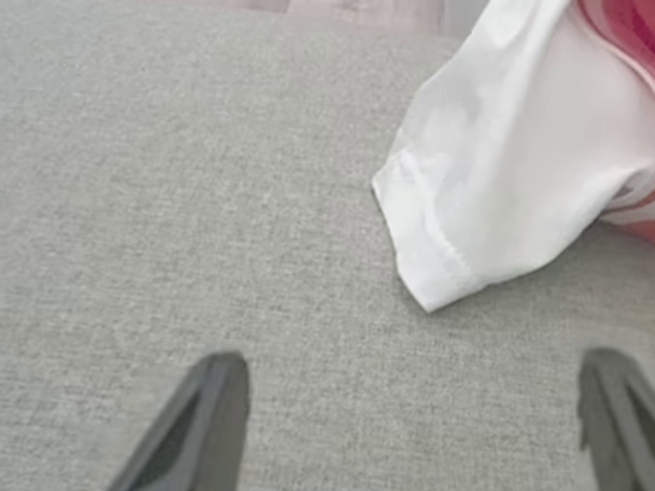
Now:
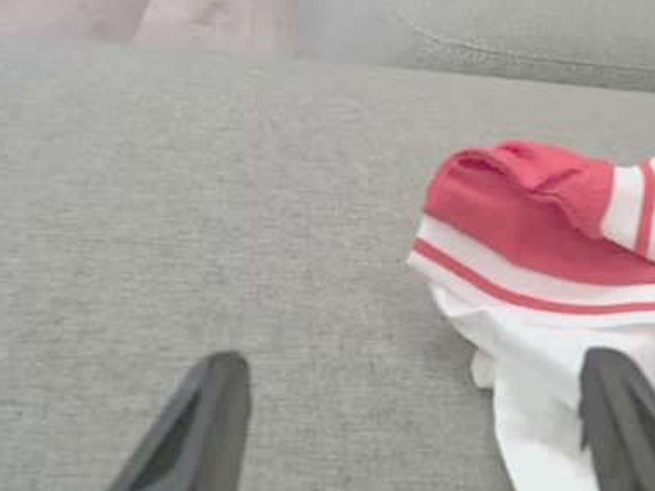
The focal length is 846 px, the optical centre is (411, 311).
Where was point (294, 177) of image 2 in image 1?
hidden
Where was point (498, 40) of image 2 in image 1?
out of view
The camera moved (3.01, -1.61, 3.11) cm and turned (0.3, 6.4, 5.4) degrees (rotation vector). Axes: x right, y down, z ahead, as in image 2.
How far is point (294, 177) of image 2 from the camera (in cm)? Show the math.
Match in image 1: hidden, so can't triangulate
Depth ≈ 29.1 cm
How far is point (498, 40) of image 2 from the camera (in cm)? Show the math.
Match in image 1: out of view, so can't triangulate
Depth ≈ 59.2 cm
